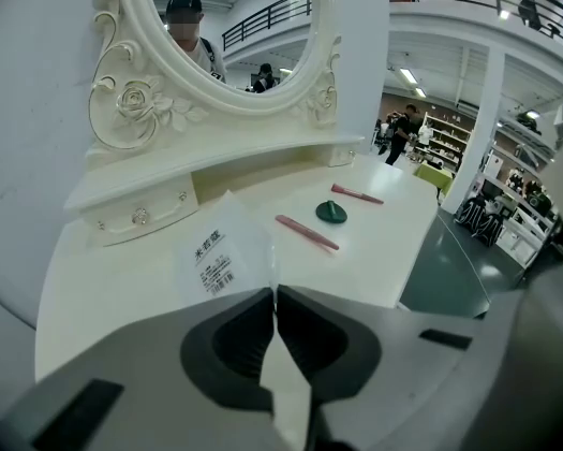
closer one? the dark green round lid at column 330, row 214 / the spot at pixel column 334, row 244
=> spot at pixel column 334, row 244
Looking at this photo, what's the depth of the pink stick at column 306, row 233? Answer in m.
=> 0.240
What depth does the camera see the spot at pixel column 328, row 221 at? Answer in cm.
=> 26.6
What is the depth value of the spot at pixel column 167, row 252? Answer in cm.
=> 19.2
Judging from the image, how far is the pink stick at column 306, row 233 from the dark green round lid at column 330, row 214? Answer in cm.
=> 6.0
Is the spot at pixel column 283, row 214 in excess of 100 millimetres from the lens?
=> Yes
